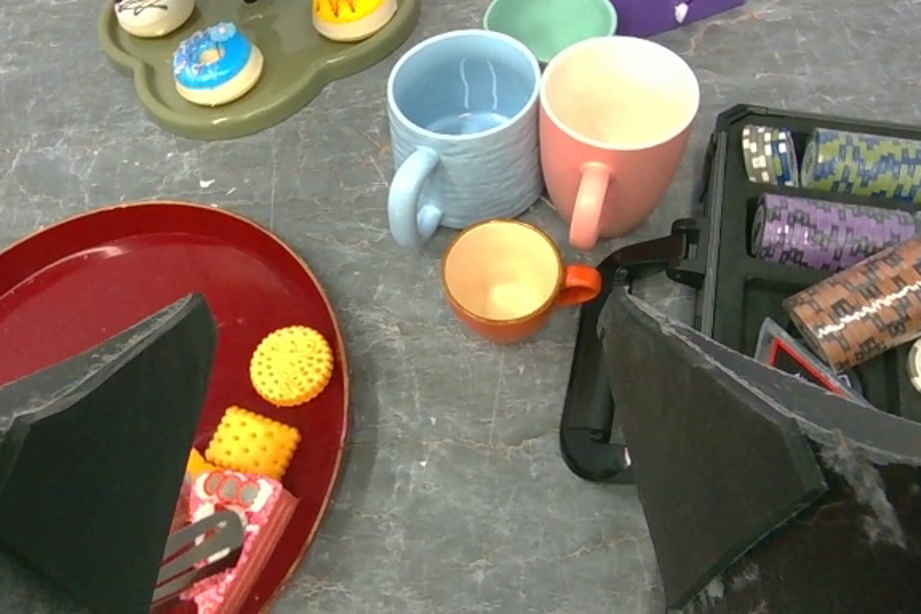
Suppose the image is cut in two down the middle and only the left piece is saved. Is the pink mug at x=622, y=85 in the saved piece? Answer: No
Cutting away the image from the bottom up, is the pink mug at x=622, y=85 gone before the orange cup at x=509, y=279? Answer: No
